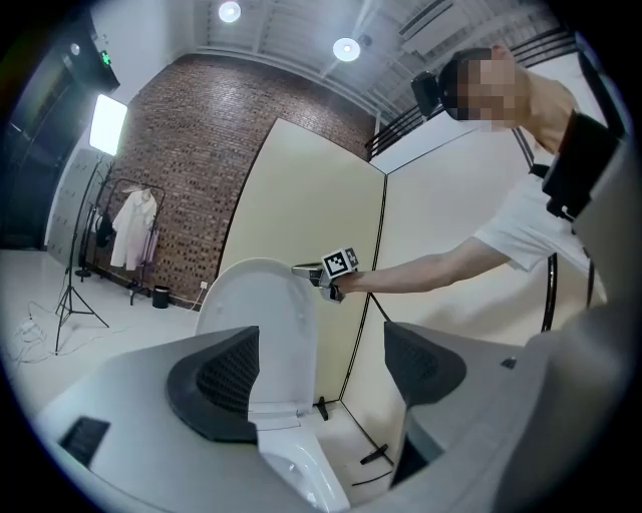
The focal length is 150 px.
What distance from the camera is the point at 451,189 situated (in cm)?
56.9

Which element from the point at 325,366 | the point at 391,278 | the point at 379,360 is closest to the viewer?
the point at 391,278

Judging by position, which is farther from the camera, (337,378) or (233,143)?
(233,143)

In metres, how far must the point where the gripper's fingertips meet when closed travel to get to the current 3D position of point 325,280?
0.296

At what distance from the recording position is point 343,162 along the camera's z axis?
89.0cm

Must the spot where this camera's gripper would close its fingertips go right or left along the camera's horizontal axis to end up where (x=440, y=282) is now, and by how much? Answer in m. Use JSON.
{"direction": "right", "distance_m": 0.292}

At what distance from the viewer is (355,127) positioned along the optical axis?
294.8cm

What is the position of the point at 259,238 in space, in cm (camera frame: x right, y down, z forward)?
(-29.8, -6.8, 68.5)

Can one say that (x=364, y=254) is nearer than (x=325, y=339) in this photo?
No

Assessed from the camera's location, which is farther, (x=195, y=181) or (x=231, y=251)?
(x=195, y=181)

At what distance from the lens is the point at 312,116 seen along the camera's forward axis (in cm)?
249.8

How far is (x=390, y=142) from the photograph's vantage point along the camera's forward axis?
2.344 meters

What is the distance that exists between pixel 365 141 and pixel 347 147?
0.687 meters

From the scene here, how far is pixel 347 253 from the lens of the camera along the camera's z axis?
0.389m

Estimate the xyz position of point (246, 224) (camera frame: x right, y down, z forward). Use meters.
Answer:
(-0.356, -0.133, 0.660)

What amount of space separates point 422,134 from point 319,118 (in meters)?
2.211

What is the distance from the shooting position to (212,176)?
5.896ft

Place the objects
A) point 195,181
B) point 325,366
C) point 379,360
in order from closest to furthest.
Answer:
point 379,360 < point 325,366 < point 195,181

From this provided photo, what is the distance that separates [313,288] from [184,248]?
2064 mm

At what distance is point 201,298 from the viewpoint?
1.738 metres

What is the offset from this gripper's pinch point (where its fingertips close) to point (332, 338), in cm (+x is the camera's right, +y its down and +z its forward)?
(5.6, 46.3, 73.1)

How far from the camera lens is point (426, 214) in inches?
27.19

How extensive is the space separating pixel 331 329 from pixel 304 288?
19.26 inches

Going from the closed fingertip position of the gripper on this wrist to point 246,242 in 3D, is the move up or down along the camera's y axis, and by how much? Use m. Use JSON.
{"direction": "up", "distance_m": 0.101}

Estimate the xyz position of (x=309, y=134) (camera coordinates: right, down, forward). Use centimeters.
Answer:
(-7.8, -73.7, 79.3)

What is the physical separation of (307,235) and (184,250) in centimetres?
202.7

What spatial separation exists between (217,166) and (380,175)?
2.285 meters
